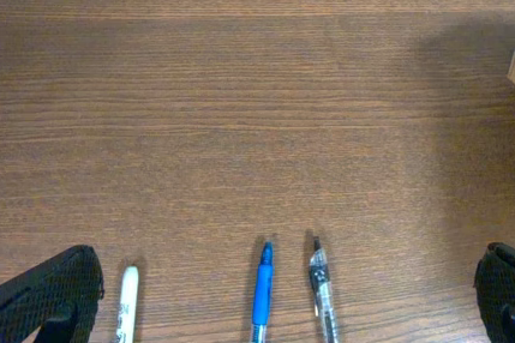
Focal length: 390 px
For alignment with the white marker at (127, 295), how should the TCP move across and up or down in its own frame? Left 120 mm, down 157 mm.
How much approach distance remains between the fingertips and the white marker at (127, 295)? 124 mm.
